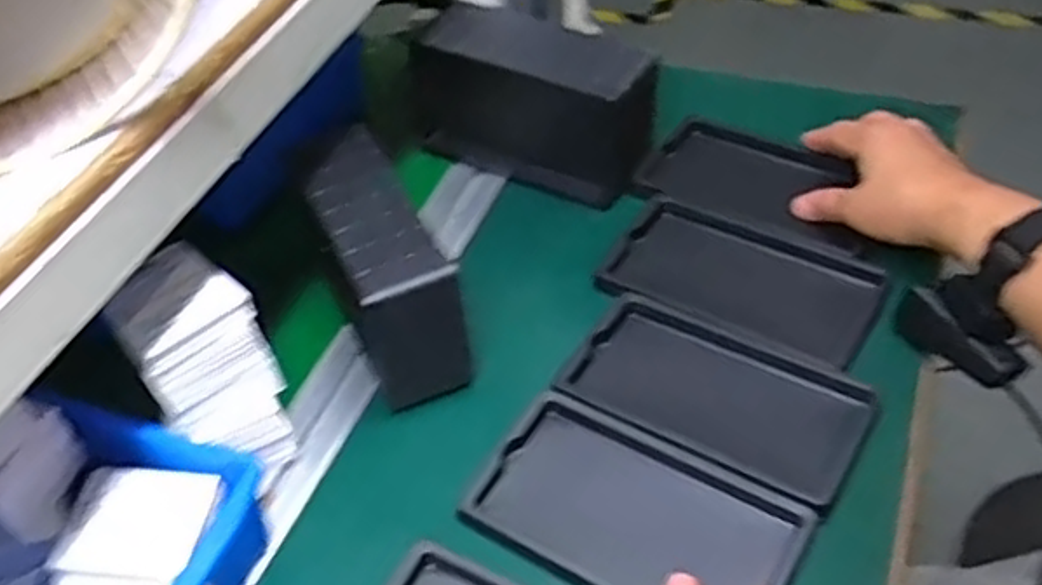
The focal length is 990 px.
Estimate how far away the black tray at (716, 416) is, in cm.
56.5
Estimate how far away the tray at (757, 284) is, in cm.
63.0
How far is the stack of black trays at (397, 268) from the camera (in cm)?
60.5
